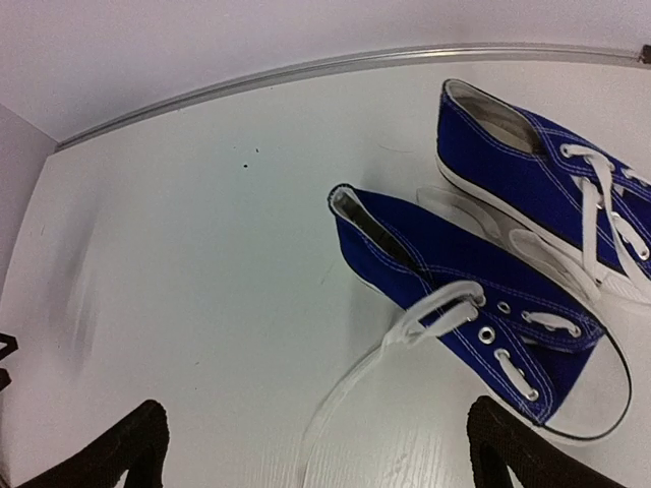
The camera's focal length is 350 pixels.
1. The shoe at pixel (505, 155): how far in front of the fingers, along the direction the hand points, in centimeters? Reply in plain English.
Ignoring sideways offset, the shoe at pixel (505, 155) is ahead of the fingertips along the gripper's pointing direction by 15.3 cm.
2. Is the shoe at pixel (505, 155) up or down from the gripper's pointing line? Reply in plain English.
For pointing at the shoe at pixel (505, 155), the required vertical shift in the gripper's own frame is up.
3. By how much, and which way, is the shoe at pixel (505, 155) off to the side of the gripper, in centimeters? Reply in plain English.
The left-right offset of the shoe at pixel (505, 155) with respect to the end effector is 12.5 cm to the right.
